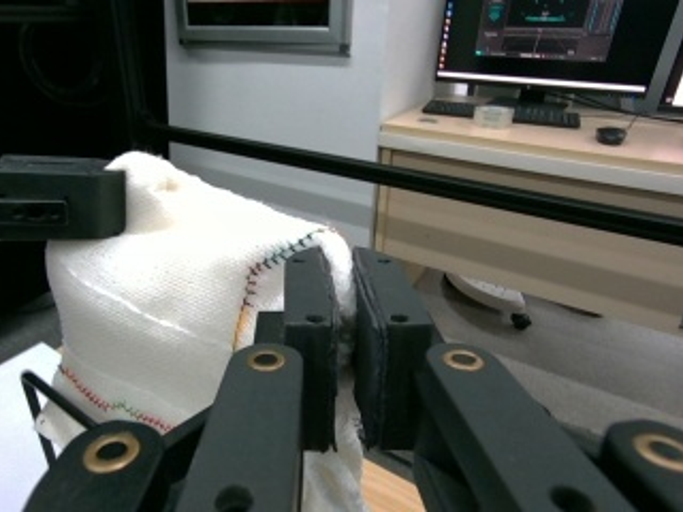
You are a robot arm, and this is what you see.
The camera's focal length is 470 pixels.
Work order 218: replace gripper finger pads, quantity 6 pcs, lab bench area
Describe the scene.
A black gripper holds a piece of white fabric with colourful stitching, close to the camera. Behind it, past a black bar, is a light wood desk with a monitor, a keyboard and a mouse. The floor is grey and the wall is pale.

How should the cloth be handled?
Grip it gently by a folded edge and lift slowly so it doesn't snag on the nearby bars.

For this photo, is the coloured stitched hem at [274, 261] or the spot at [427, 30] closer to the camera?
the coloured stitched hem at [274, 261]

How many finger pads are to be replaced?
The work order calls for 6 pcs.

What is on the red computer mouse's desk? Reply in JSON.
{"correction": "the mouse is black, not red", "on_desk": ["monitor", "keyboard", "mouse"]}

Which of the spot at [188, 361] and the spot at [357, 203] is at the front, depth-wise?
the spot at [188, 361]

Distance from camera: which is greater, the spot at [383, 365] or the spot at [583, 237]?
the spot at [583, 237]

